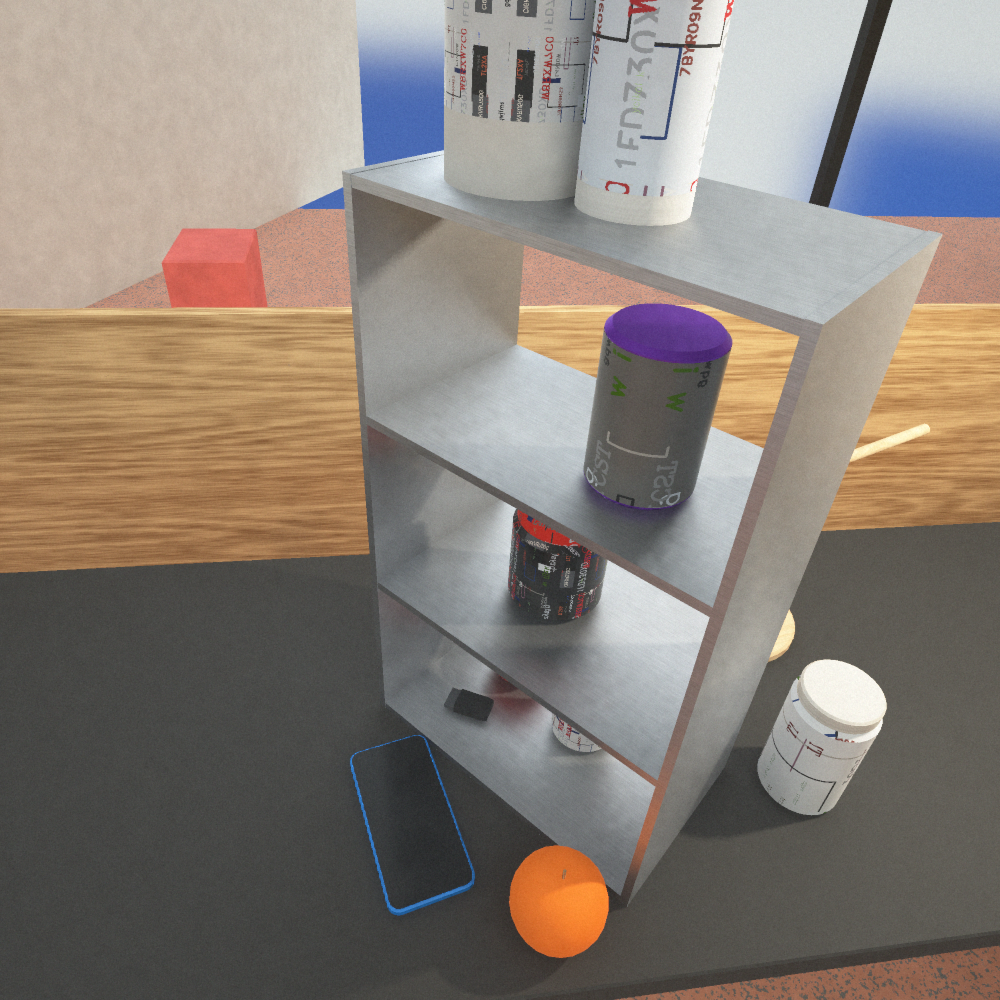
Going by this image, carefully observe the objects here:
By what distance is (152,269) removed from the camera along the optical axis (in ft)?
11.91

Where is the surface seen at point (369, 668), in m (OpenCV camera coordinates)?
(-0.139, 0.179, 0.790)

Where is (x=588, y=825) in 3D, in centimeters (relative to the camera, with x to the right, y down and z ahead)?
(7.8, 28.7, 65.5)

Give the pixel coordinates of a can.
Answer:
[654,403]

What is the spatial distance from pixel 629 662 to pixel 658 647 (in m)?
0.03

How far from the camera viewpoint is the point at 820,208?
43.7cm

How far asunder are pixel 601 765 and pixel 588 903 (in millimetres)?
166

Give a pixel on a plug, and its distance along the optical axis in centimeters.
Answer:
[469,704], 74.0 centimeters

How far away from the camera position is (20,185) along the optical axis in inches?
113.92

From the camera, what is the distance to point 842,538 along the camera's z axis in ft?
3.31

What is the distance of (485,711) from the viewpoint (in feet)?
2.41

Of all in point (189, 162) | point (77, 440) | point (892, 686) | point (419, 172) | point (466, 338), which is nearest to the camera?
point (419, 172)

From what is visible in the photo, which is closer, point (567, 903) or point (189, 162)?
point (567, 903)

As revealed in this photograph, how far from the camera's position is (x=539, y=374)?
2.000ft

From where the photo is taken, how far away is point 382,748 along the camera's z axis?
704 mm

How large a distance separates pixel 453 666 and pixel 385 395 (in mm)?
350

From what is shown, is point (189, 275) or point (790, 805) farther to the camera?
point (189, 275)

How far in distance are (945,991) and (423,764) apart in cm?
120.9

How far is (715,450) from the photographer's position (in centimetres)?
53.2
